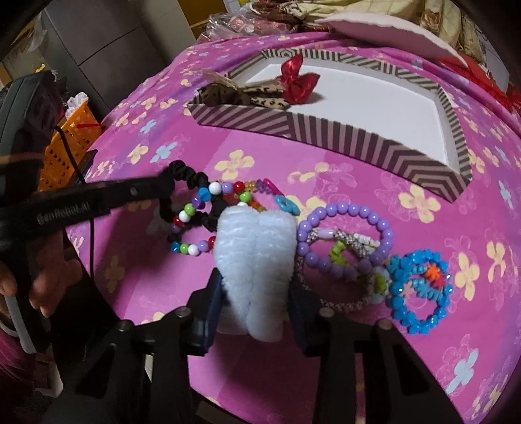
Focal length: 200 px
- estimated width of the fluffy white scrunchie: 1.7 inches
